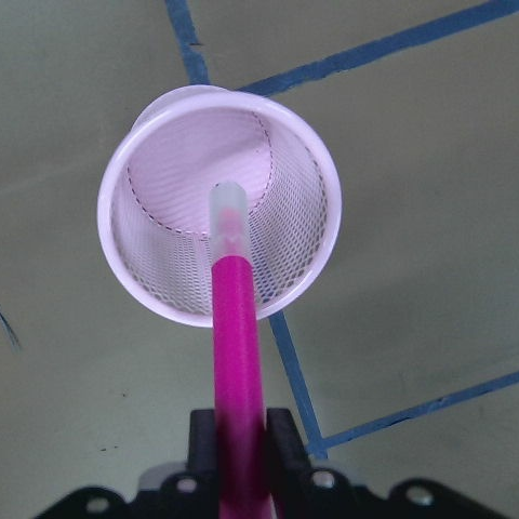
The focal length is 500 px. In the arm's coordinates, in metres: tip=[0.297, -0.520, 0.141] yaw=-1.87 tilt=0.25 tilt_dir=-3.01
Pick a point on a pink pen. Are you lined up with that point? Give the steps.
Pink pen: pixel (245, 500)
Where the gripper would land: (240, 440)
Error right in the image ~ -0.003 m
Error up in the image ~ -0.001 m
Image right, in the arm's axes = (cos(yaw), sin(yaw)) = (cos(-1.87), sin(-1.87)) = (-0.295, -0.956)
Image up, in the arm's axes = (-sin(yaw), cos(yaw)) = (0.956, -0.295)
Move = error right * image right + error up * image up = -0.003 * (-0.295, -0.956) + (-0.001) * (0.956, -0.295) = (0.000, 0.003) m
Goal = tip + move = (0.297, -0.520) + (0.000, 0.003) = (0.297, -0.517) m
Length of the move = sqrt(0.000**2 + 0.003**2) = 0.003 m
Lined up (within 0.02 m)? 0.003 < 0.02, so yes
